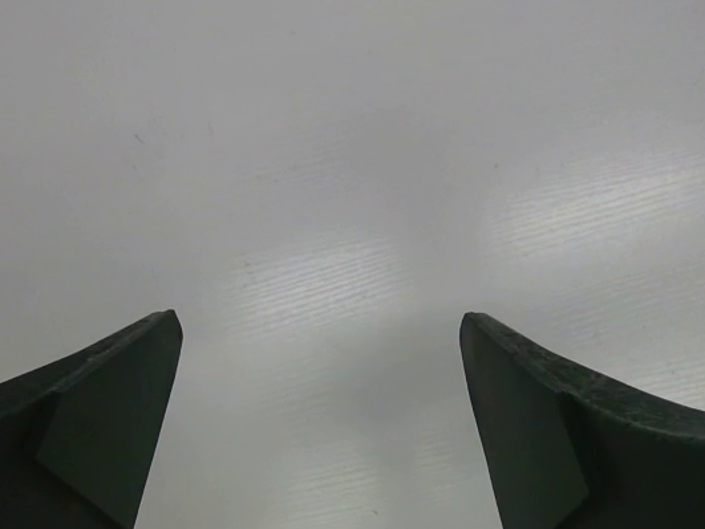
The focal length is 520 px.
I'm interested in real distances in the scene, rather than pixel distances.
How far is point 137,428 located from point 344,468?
0.253 metres

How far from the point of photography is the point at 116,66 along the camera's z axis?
15.05 inches

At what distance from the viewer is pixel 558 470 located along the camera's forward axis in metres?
0.088

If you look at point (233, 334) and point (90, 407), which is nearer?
point (90, 407)

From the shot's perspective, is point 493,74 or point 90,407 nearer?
point 90,407

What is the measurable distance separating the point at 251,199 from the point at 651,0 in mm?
312

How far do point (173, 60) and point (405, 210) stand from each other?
20.5 centimetres

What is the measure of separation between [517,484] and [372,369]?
0.248 metres

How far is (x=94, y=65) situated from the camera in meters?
0.384

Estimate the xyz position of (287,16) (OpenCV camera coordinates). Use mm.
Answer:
(-48, -182, 379)

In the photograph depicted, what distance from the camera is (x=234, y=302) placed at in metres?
0.362

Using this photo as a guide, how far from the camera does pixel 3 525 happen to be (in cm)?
7.2

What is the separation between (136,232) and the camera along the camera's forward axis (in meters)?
0.370

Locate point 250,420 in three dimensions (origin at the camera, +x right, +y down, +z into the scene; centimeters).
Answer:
(-7.0, 10.8, 35.4)

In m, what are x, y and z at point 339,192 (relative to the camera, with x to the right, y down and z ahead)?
(-0.010, -0.050, 0.365)

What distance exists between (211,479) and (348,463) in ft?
0.312

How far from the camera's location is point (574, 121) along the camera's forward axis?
0.361 meters

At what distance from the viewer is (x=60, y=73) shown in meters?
0.385

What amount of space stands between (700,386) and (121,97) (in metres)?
0.450

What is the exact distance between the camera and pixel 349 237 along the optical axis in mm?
362
